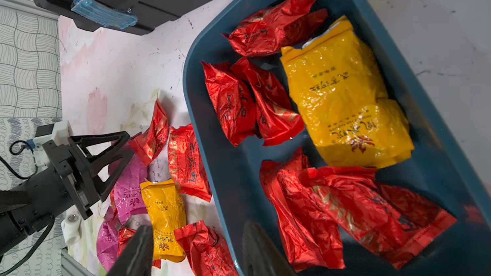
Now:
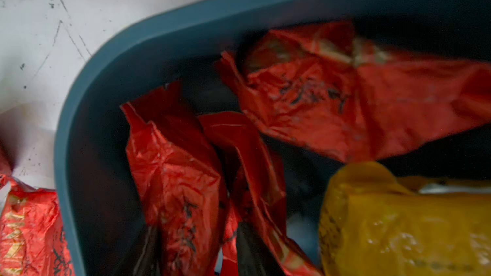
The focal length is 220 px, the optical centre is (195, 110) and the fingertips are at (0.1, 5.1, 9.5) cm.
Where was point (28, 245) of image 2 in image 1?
[178, 158]
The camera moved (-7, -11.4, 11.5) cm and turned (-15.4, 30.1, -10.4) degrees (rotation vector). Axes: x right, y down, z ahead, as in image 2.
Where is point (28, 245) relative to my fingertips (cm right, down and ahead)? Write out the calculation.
Same point in image 1: (178, 158)
Lens distortion: small
Without the rotation = (178, 158) rotated by (15.4, -30.1, 10.4) degrees = (41, 84)
Parallax in y = 84 - 245 = -161 px
Pixels from centre = 84 - 110 = -26 px
Depth = (focal length * move down - pixels from centre * move ahead) / parallax = (220 * (-11.4) - (-26) * 11.5) / (-161) = (-2508 - (-299)) / (-161) = -2209 / (-161) = 13.7 cm
Right of the camera ≈ -10.4 cm
Down from the camera ≈ 7.8 cm
From the fingertips = (right, down, depth) - fingertips = (-10.4, 7.8, 13.7) - (0.1, 5.1, 9.5) = (-10.5, 2.7, 4.2) cm
Between the fingers? no
